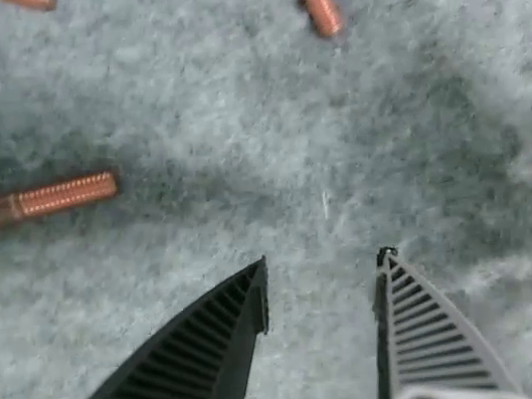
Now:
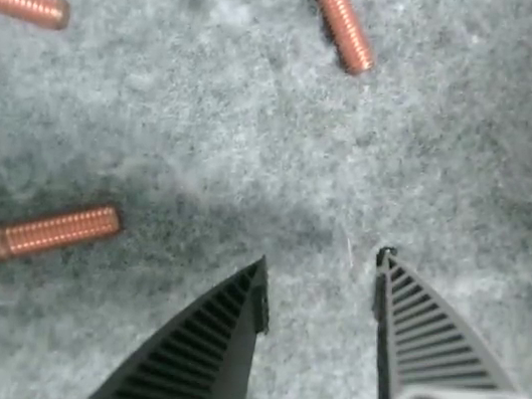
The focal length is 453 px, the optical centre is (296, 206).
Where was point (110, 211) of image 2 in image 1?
[108, 176]
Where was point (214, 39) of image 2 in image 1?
[192, 12]
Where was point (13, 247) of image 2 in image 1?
[27, 210]
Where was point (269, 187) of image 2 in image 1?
[249, 148]
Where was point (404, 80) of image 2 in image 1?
[374, 41]
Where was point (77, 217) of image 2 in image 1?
[80, 182]
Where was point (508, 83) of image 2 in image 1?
[477, 40]
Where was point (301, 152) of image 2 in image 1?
[278, 114]
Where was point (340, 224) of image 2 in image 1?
[317, 180]
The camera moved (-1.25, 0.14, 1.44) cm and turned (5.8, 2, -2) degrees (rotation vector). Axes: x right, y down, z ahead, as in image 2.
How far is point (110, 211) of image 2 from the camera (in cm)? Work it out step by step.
Match in image 1: (108, 176)
Lens distortion: small
With the camera's turn undone = (108, 176) rotated by (-5.8, -2, 2) degrees = (90, 215)
Parallax in x = 90 - 110 = -20 px
Pixels from centre = 90 - 296 = -206 px
Depth = (focal length * move right - pixels from centre * move ahead) / parallax = (453 * (-1.25) - (-206) * 1.44) / (-20) = (-566.25 - (-296.64)) / (-20) = -269.61 / (-20) = 13.5 cm
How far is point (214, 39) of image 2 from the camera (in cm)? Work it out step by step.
Match in image 1: (192, 12)
Lens distortion: small
With the camera's turn undone = (192, 12) rotated by (-5.8, -2, 2) degrees = (185, 59)
Parallax in x = 185 - 214 = -29 px
Pixels from centre = 185 - 296 = -111 px
Depth = (focal length * move right - pixels from centre * move ahead) / parallax = (453 * (-1.25) - (-111) * 1.44) / (-29) = (-566.25 - (-159.84)) / (-29) = -406.41 / (-29) = 14.0 cm
